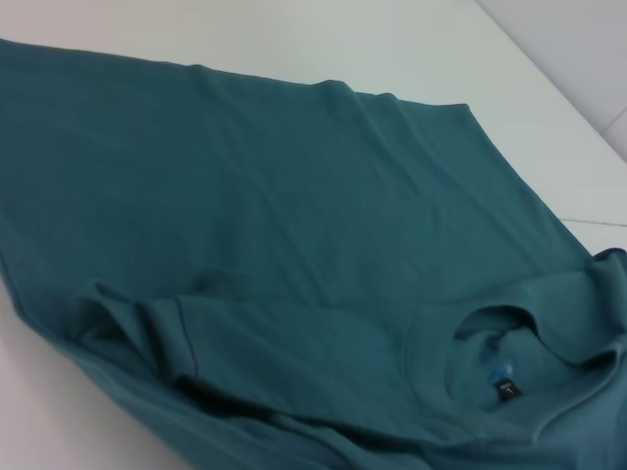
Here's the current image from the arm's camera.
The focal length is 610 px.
pixel (483,403) z distance from camera (cm): 37
pixel (97,158) observed depth (cm): 36
pixel (430,225) depth value (cm): 49
d(pixel (178,150), pixel (83,147)) (cm): 6
camera-to-pixel (178,150) distance (cm): 40
closer to viewer pixel (444,264) vs pixel (59,218): pixel (59,218)
estimated depth of pixel (83,147) (cm): 36
pixel (59,218) ↔ pixel (430,225) distance (cm): 29
